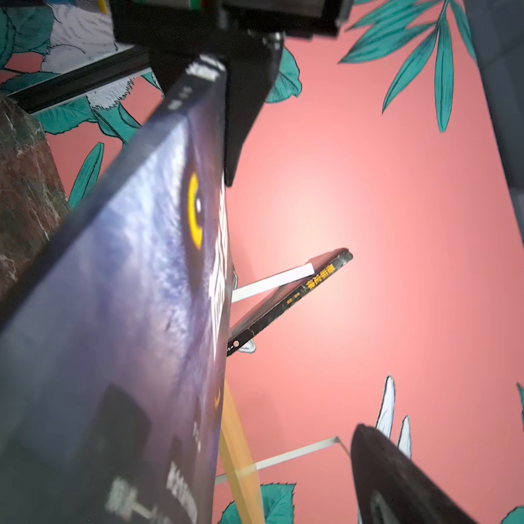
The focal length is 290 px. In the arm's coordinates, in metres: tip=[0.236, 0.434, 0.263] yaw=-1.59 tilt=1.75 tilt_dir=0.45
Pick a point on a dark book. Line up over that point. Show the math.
Dark book: at (328, 263)
Going straight down, the gripper lands: left of the picture
Offset right in the picture ≈ -0.018 m (measured parallel to the ground, though from here the point appears right of the landing spot)
Offset up in the picture ≈ 0.247 m
Picture right, in the arm's axes = (cos(yaw), sin(yaw)) = (cos(-1.59), sin(-1.59)) = (-0.019, -1.000)
Picture up, in the arm's axes = (-sin(yaw), cos(yaw)) = (1.000, -0.019)
Move = offset right × picture right + offset up × picture up = -0.018 × (-0.019, -1.000) + 0.247 × (1.000, -0.019) = (0.247, 0.013) m
New position = tip + move = (0.236, 0.434) + (0.247, 0.013) = (0.483, 0.447) m
Distance to move = √(0.247² + 0.013²) = 0.247 m
Already lined up (within 0.02 m)? 0.247 ≥ 0.02, so no
